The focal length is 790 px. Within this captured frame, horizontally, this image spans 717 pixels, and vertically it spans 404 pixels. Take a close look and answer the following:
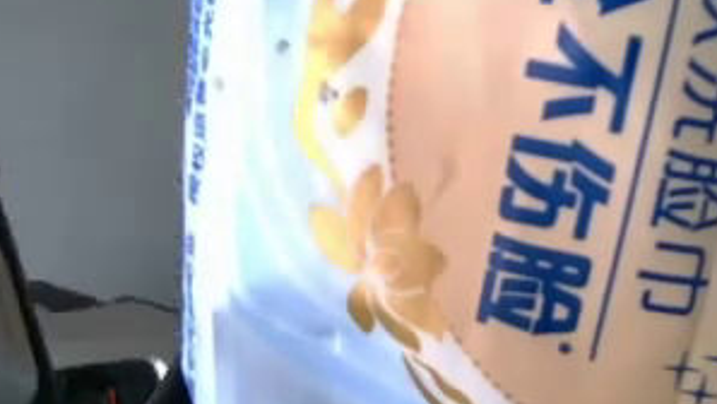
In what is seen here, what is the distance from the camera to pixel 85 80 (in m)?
1.301

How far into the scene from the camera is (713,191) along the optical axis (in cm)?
5.5

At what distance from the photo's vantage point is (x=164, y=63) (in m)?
1.309

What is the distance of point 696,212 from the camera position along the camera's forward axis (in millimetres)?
55

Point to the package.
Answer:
(636, 171)
